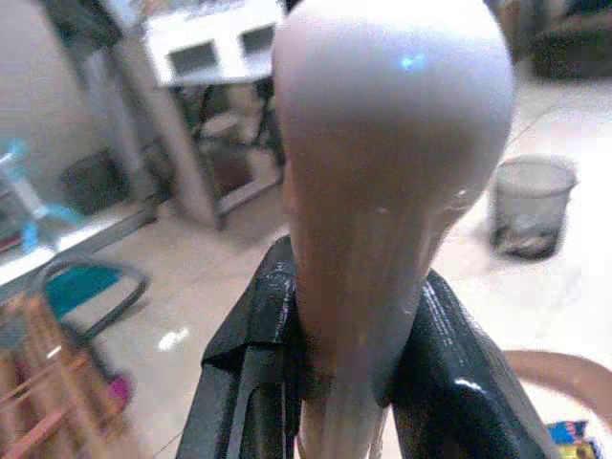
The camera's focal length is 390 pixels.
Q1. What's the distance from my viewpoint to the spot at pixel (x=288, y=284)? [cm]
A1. 7.2

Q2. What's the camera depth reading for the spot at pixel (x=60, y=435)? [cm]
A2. 49.3

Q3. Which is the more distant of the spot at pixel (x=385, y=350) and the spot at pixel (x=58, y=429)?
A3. spot at pixel (x=58, y=429)

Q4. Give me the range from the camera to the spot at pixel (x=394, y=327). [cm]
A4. 6.2

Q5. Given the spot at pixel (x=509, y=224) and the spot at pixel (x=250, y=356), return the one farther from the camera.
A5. spot at pixel (x=509, y=224)

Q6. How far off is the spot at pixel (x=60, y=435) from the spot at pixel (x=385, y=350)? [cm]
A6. 59.0

